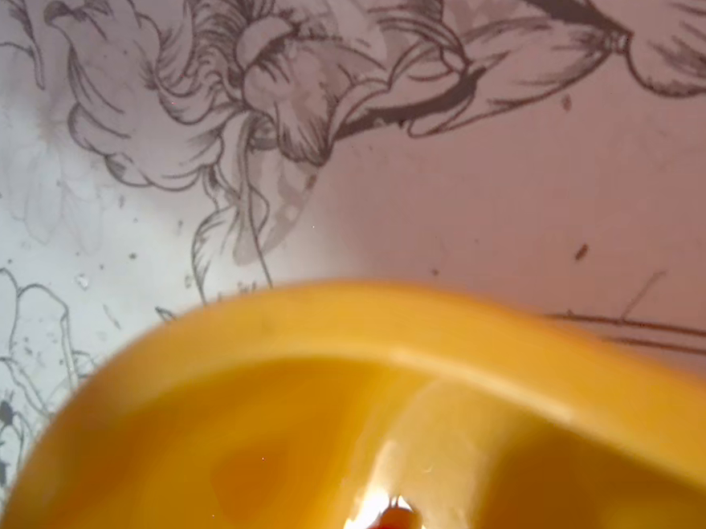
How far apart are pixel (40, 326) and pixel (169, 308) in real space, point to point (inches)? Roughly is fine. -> 2
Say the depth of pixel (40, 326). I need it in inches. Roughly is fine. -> 7
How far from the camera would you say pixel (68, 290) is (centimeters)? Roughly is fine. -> 16
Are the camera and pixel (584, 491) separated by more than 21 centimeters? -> Nope
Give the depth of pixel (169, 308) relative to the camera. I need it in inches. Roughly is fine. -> 6
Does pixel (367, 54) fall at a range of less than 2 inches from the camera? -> Nope
